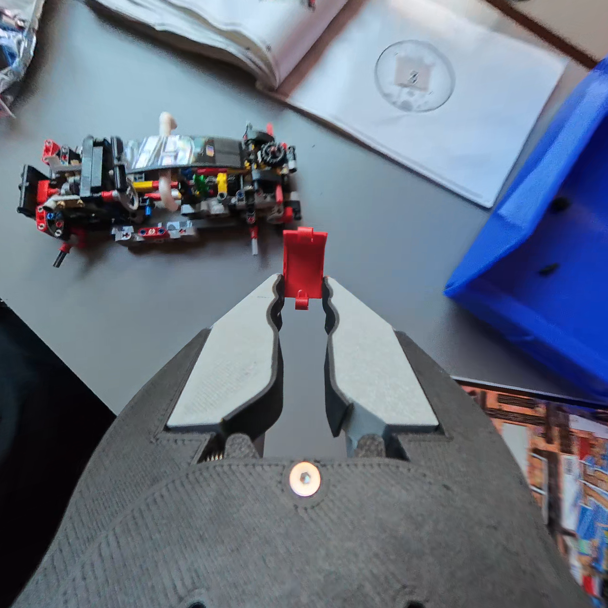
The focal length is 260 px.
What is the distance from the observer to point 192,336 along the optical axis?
229 millimetres

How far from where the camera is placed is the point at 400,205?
9.90 inches

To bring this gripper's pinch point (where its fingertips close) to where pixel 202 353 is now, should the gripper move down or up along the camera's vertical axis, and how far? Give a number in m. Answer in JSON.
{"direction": "down", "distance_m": 0.030}

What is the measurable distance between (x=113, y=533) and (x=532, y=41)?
19.71 inches

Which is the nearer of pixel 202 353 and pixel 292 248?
pixel 202 353

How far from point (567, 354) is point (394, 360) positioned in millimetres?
183

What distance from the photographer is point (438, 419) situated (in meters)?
0.065

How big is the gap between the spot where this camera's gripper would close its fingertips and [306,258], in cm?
1.5

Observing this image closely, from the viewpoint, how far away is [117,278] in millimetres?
237

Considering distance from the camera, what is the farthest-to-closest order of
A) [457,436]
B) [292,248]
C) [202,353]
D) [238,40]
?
[238,40] > [292,248] > [202,353] > [457,436]

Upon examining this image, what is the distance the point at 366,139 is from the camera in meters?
0.258

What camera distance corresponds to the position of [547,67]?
0.894ft

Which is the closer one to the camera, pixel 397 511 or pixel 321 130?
pixel 397 511

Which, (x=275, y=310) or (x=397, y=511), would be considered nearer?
(x=397, y=511)

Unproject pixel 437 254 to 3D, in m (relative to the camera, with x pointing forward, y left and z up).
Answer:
(0.244, -0.128, 0.047)

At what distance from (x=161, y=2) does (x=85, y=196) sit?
9.62 inches

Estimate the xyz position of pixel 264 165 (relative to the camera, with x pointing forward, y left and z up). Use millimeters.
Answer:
(204, 31, 111)

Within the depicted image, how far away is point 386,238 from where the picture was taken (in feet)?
0.807

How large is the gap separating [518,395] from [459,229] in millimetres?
158

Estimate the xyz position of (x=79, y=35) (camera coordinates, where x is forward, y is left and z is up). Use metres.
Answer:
(0.278, 0.245, 0.292)

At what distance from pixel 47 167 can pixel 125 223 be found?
113 mm

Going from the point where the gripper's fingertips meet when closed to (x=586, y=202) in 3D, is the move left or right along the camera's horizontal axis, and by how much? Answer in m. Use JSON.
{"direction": "right", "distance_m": 0.279}

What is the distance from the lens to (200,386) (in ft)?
0.240

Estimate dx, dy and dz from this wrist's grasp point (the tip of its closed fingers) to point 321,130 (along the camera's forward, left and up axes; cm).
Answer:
(11.1, -1.9, 16.5)

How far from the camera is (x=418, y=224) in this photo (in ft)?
0.815

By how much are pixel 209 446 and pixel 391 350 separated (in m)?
0.060

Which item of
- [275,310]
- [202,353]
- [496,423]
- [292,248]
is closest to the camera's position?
[202,353]
